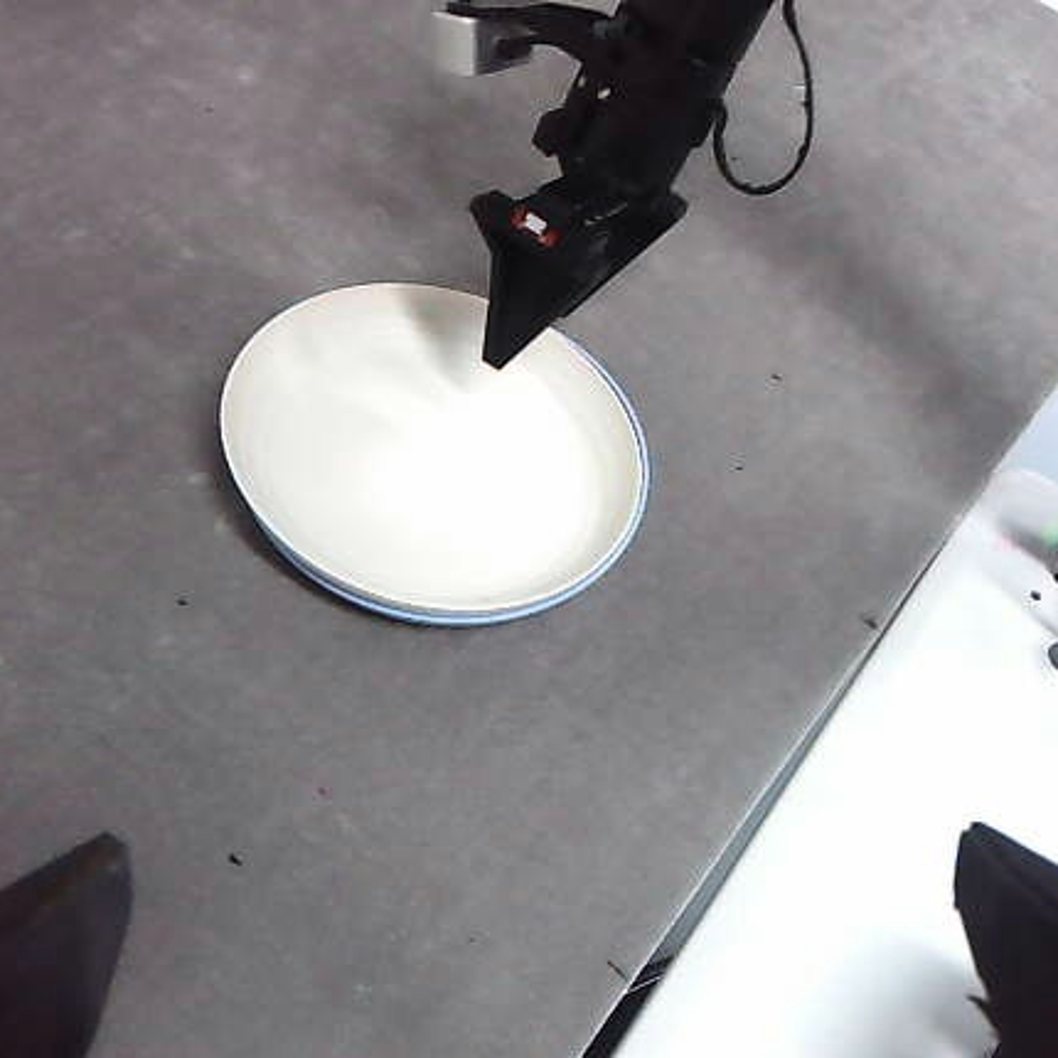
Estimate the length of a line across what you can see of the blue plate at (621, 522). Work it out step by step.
True span ~ 20.6 cm
Opposite edges: (233, 367), (625, 545)
Apparent span = sqrt((625 - 233)**2 + (545 - 367)**2) = 431 px
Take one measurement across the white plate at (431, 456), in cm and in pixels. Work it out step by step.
True span ~ 20.7 cm
Opposite edges: (231, 366), (625, 545)
Apparent span = sqrt((625 - 231)**2 + (545 - 366)**2) = 433 px
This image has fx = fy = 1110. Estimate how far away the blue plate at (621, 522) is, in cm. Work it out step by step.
Distance = focal length * true span / apparent span = 1110 * 20.6 / 431 = 53.1 cm
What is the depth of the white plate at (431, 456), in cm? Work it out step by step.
Distance = focal length * true span / apparent span = 1110 * 20.7 / 433 = 53.1 cm
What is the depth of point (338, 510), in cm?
53.2
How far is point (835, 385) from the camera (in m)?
0.643
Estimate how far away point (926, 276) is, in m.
0.704
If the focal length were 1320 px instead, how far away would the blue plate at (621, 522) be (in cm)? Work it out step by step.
Distance = focal length * true span / apparent span = 1320 * 20.6 / 431 = 63.1 cm
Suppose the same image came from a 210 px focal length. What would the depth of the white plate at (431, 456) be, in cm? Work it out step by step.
Distance = focal length * true span / apparent span = 210 * 20.7 / 433 = 10.0 cm
